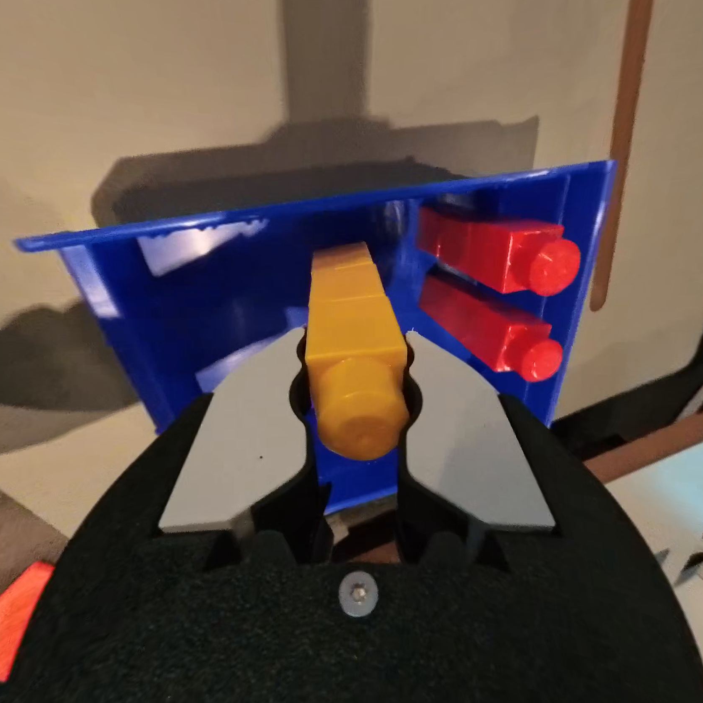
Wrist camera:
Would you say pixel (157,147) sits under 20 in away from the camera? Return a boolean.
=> True
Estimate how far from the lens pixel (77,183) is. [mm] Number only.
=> 212
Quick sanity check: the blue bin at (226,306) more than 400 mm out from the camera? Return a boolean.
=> False
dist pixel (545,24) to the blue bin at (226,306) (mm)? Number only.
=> 294
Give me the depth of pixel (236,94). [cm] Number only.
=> 21.0
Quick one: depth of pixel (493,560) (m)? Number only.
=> 0.059
